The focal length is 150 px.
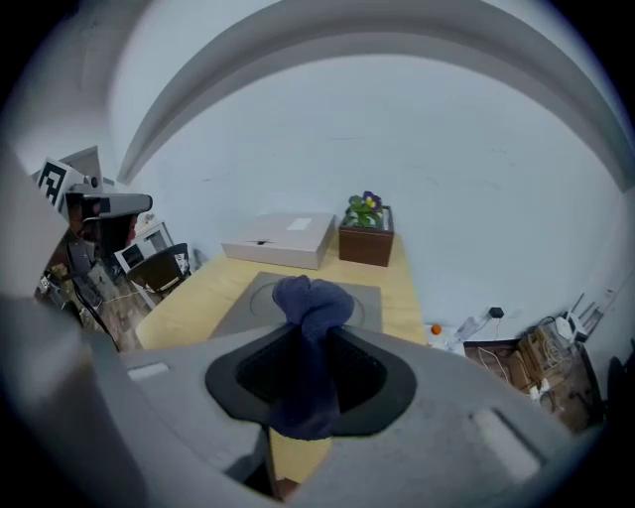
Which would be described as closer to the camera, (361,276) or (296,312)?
(296,312)

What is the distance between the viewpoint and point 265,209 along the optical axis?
2.032 ft

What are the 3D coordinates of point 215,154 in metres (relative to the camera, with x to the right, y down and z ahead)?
(-0.461, -0.450, 0.547)

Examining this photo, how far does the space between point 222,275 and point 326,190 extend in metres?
0.43

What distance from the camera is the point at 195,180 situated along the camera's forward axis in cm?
66.6

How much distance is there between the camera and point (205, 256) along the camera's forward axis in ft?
3.37

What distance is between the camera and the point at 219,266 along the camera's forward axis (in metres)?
0.42

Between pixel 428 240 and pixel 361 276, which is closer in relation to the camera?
pixel 361 276

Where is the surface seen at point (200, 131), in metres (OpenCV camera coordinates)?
(-0.551, -0.579, 0.498)

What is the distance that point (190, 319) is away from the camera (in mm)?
259

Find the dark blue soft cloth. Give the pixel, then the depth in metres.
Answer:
(312,304), 0.101 metres

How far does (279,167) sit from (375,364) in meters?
0.60

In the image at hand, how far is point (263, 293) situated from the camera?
257 mm

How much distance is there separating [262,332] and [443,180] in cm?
56.1

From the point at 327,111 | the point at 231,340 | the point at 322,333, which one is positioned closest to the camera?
the point at 231,340

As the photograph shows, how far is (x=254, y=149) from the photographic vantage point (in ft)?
1.61

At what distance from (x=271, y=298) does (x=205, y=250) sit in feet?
3.44

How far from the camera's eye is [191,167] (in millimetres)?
627
